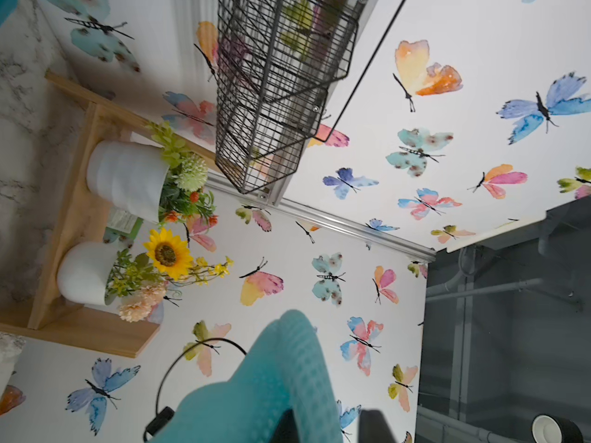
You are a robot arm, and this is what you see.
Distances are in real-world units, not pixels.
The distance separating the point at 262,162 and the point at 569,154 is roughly 59.8 cm.
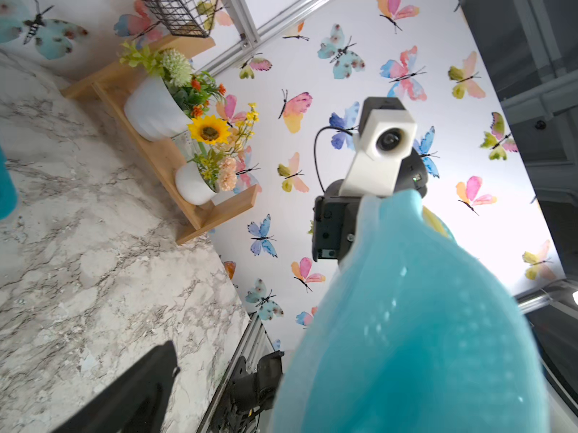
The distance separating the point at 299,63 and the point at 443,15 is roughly 40.7 cm.
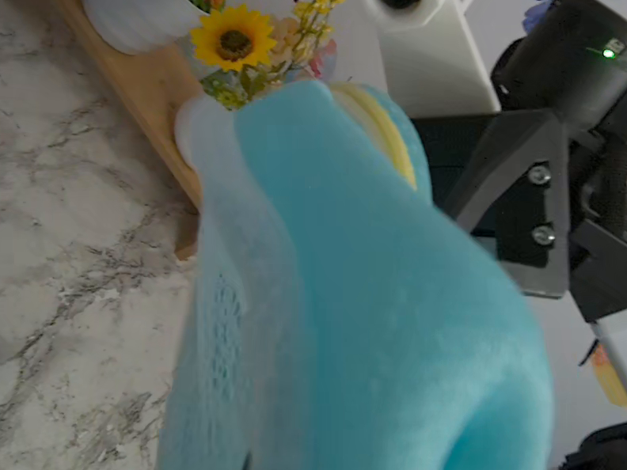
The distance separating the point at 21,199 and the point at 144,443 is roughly 25.0 cm.
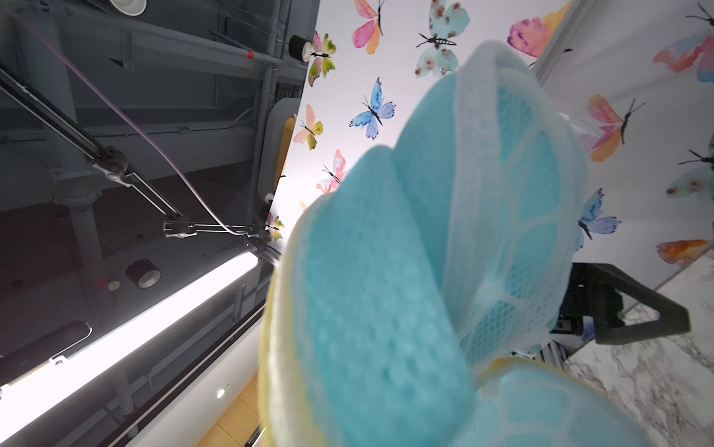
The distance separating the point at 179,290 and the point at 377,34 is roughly 81.4 cm.
